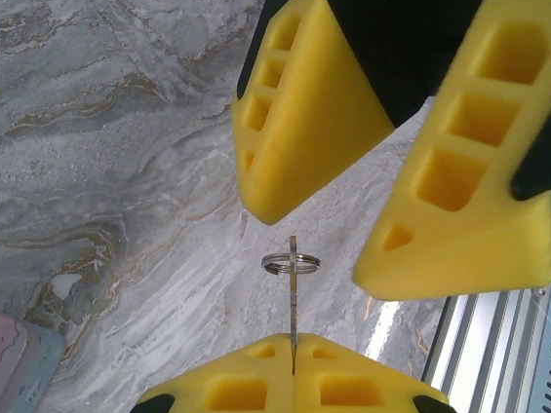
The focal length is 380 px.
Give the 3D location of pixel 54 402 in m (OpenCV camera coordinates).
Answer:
(-0.156, 0.138, 0.269)

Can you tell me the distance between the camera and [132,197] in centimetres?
33.3

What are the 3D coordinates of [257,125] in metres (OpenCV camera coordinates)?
(-0.005, -0.024, 0.115)

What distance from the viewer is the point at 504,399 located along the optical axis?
12.57 inches

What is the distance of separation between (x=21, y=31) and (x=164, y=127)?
0.17 m

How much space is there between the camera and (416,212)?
0.227 ft

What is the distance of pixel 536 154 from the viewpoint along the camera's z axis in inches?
2.19

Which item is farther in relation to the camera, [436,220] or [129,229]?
[129,229]

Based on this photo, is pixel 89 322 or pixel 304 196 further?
pixel 89 322

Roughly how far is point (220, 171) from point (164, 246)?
8.5 cm

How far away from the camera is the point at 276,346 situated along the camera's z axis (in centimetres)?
8.2

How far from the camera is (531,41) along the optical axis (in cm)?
6.2

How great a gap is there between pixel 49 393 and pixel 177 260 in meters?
0.13

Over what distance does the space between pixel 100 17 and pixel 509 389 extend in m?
0.53

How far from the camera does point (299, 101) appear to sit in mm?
107

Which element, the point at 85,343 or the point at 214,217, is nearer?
the point at 85,343

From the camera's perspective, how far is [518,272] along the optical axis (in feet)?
0.22

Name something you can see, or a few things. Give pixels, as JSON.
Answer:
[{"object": "key", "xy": [293, 290]}, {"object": "steel split ring", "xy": [292, 261]}]
